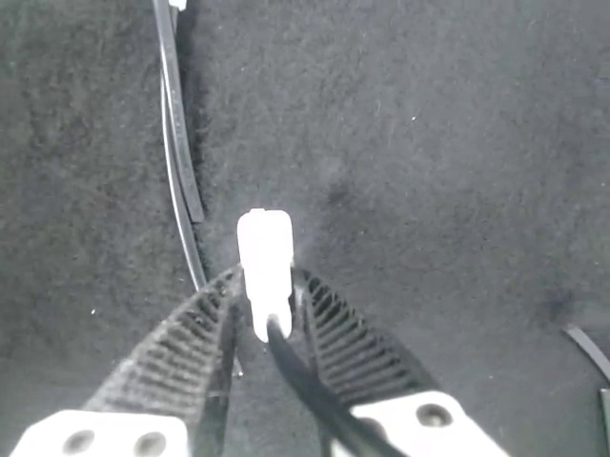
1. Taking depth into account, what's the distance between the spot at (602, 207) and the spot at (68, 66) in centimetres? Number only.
19.2
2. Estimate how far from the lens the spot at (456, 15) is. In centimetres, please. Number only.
14.4
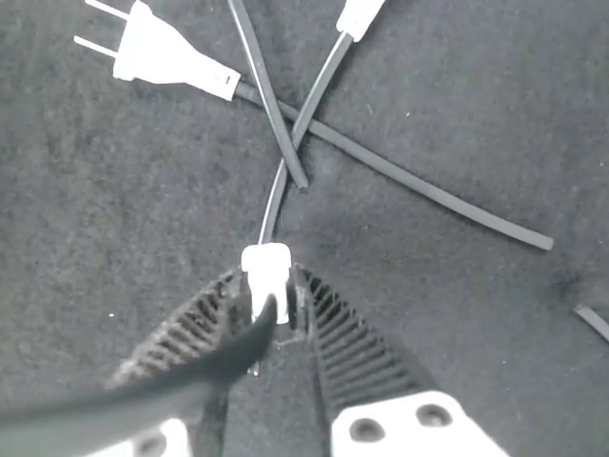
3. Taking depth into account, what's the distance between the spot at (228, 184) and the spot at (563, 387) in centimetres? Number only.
15.5
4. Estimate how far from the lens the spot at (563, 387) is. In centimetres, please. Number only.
17.4
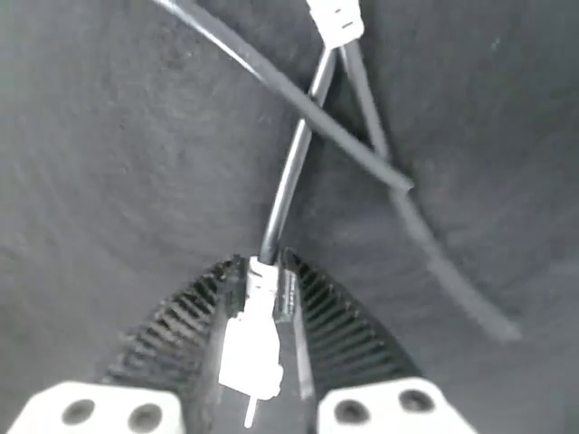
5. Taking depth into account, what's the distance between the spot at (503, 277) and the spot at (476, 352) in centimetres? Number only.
3.7
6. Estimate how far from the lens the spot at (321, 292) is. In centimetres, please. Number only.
10.9
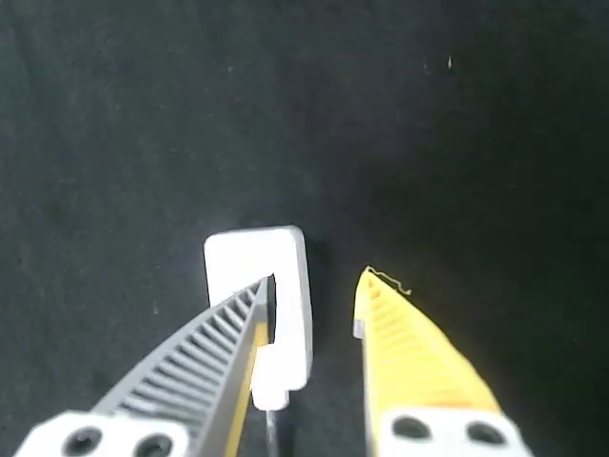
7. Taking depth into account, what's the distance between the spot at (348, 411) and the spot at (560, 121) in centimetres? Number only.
11.7
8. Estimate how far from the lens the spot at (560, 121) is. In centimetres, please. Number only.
13.4
